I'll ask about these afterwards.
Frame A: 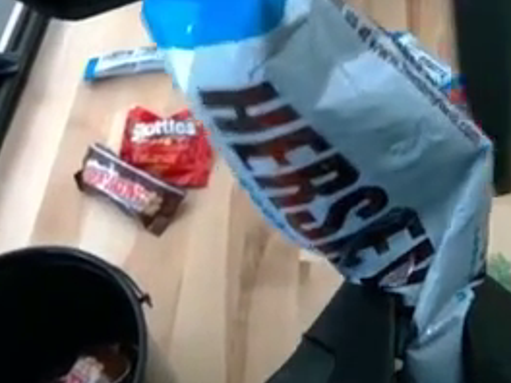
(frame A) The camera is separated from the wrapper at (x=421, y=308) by 8.2 cm.
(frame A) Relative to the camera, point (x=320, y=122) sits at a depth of 7.7 cm.
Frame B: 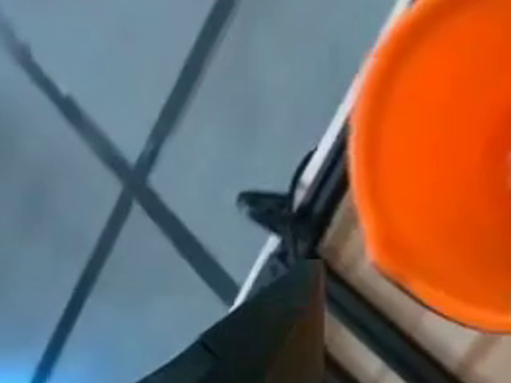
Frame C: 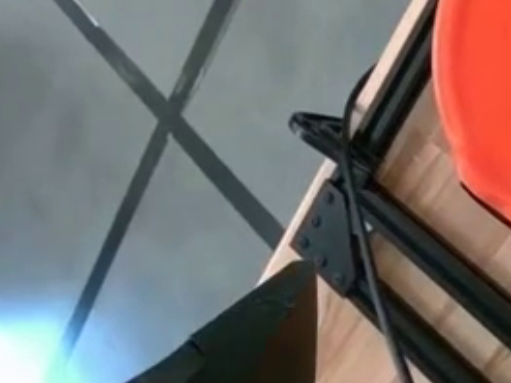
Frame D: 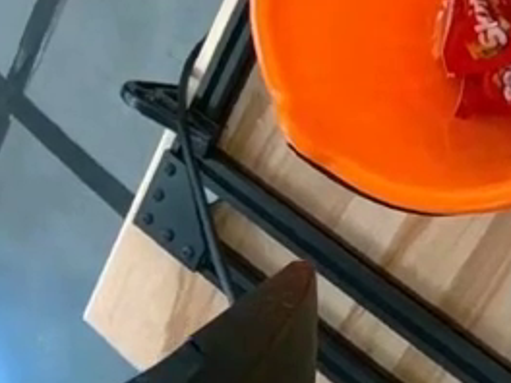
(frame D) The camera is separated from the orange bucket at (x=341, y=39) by 28.6 cm.
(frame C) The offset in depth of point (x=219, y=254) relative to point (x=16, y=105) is -78.6 cm.
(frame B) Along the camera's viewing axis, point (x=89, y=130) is 213.4 cm out.
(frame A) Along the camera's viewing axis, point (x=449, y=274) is 8.2 cm out.
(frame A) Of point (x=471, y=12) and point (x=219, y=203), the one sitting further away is point (x=219, y=203).
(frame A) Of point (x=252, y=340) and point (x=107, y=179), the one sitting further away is point (x=107, y=179).
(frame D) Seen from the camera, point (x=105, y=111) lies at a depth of 164.1 cm.
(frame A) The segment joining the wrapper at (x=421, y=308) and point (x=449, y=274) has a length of 0.6 cm.
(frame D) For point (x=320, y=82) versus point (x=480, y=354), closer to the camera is point (x=320, y=82).
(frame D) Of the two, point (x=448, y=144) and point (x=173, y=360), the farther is point (x=448, y=144).
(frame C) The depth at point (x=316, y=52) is 152.3 cm.
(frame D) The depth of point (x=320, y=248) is 38.8 cm.
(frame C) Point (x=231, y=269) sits 176.0 cm from the camera.
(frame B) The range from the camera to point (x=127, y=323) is 196.8 cm.
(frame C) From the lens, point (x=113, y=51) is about 211.9 cm away.
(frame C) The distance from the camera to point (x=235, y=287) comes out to 175.5 cm.
